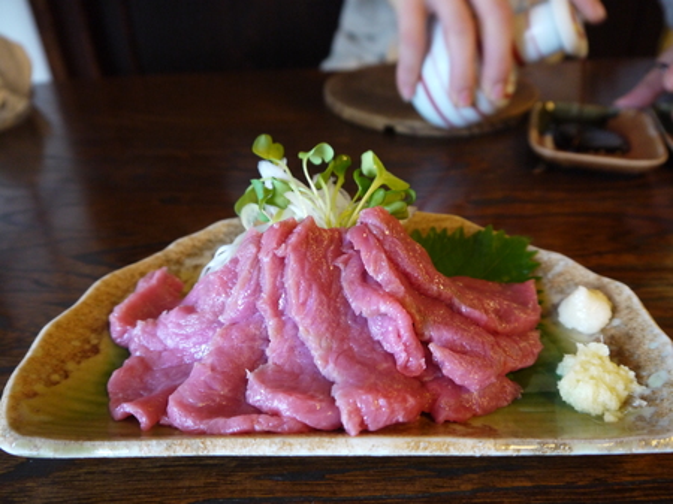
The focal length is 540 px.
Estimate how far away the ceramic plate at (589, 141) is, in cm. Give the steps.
Opposite edges: (528, 129), (667, 146)
Actual size ≈ 10.0 cm
Size in the image = √((667 − 528)² + (146 − 129)²) = 140 px
Distance = focal length × actual size ÷ size in the image = 540 × 10.0 ÷ 140 = 38.6 cm
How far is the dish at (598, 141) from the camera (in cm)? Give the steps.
Opposite edges: (527, 129), (667, 147)
Actual size ≈ 10.0 cm
Size in the image = √((667 − 527)² + (147 − 129)²) = 141 px
Distance = focal length × actual size ÷ size in the image = 540 × 10.0 ÷ 141 = 38.3 cm
